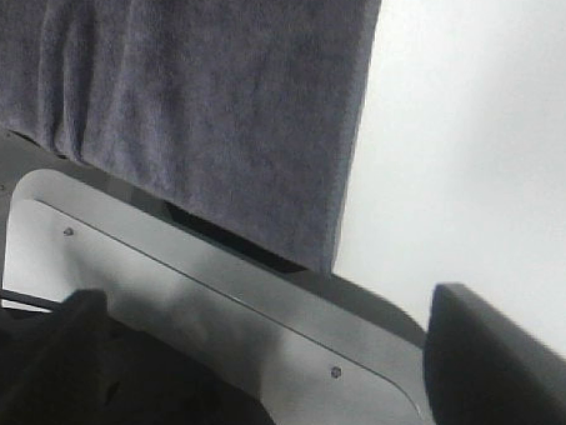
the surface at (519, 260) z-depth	26 cm
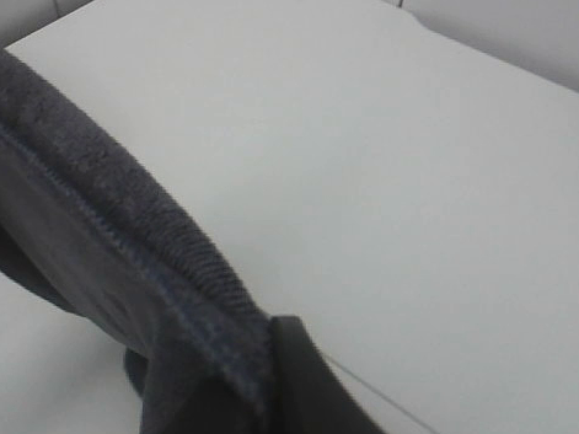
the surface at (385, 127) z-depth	77 cm
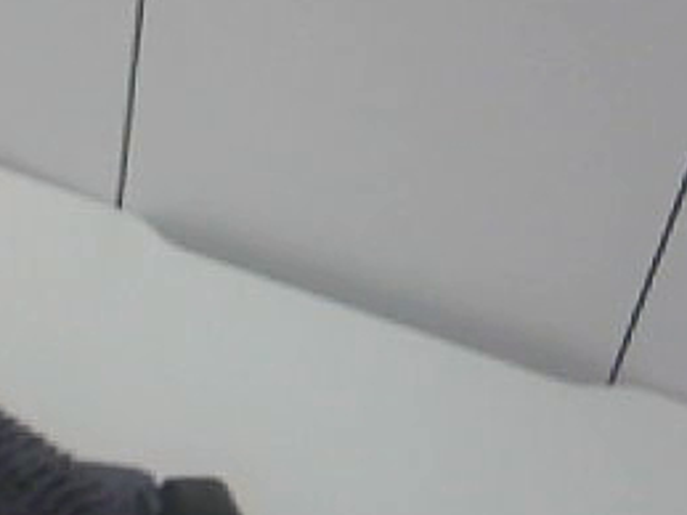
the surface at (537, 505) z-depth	82 cm
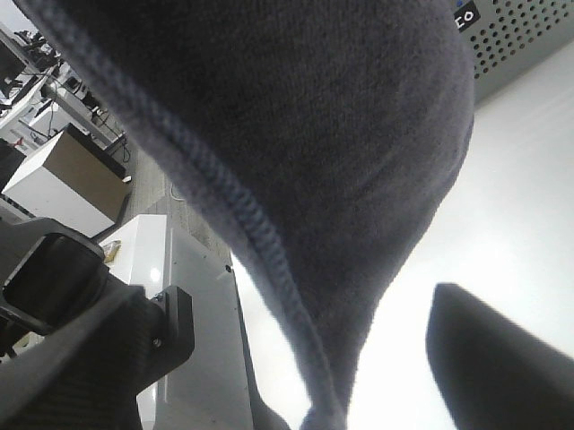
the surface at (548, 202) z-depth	36 cm
